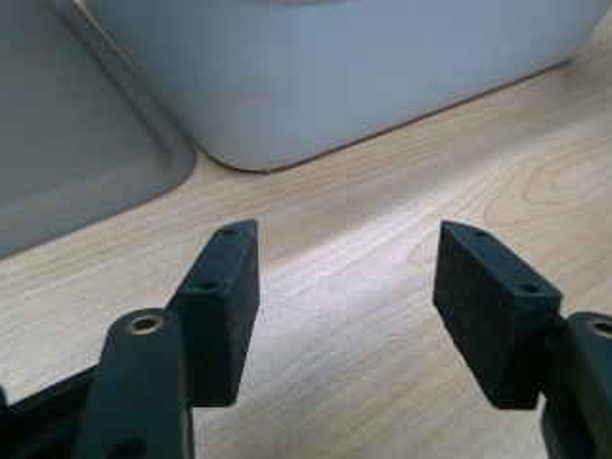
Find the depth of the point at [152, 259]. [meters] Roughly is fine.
0.15 m
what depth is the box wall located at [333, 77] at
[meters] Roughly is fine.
0.16 m
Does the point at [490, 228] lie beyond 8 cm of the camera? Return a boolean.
true
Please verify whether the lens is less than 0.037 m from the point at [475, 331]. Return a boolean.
false
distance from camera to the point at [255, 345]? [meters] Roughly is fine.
0.13 m
